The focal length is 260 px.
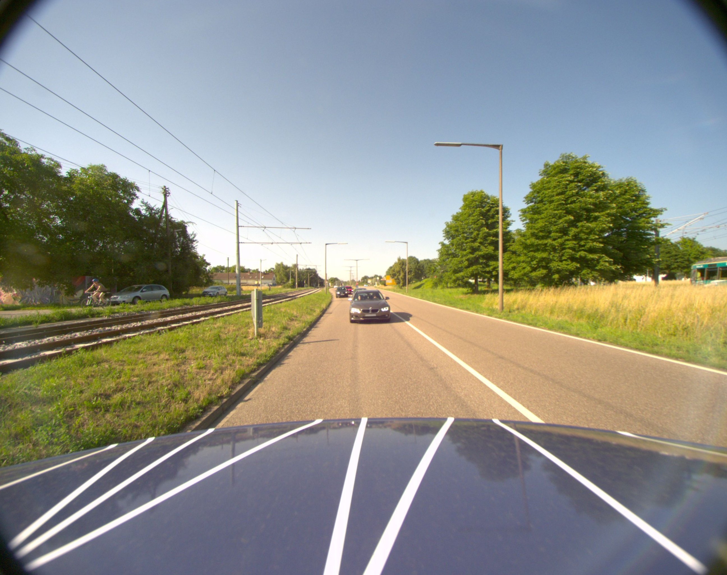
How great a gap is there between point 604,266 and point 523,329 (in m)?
13.0

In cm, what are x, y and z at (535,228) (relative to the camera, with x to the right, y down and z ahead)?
(1297, -471, 1942)

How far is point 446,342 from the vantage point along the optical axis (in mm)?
7444

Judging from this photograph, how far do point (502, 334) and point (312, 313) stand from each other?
9879mm

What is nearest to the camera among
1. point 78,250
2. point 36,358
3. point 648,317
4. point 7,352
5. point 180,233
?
point 36,358

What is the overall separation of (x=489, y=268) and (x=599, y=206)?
873 cm

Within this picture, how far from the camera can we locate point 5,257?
58.4ft

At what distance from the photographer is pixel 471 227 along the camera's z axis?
81.1 feet

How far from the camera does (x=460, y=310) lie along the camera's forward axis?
648 inches

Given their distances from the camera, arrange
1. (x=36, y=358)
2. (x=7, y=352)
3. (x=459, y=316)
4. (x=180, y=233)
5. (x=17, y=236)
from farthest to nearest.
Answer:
(x=180, y=233), (x=17, y=236), (x=459, y=316), (x=7, y=352), (x=36, y=358)

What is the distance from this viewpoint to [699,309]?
720 centimetres

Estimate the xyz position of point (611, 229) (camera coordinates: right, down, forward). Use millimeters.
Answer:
(18446, -4521, 19096)

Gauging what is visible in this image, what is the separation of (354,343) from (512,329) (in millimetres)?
5855

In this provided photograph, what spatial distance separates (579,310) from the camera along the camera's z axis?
969 cm

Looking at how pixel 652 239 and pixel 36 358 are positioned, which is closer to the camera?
pixel 36 358

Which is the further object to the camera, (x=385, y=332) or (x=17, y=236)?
(x=17, y=236)

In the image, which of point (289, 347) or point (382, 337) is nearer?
point (289, 347)

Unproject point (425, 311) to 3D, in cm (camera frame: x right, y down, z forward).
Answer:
(388, 134, 1638)

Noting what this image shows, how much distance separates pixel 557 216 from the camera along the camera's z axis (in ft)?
58.5

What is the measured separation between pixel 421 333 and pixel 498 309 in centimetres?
725

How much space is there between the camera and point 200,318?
11.4 metres

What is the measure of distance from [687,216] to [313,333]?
3566 centimetres

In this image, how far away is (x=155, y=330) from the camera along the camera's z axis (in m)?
8.87
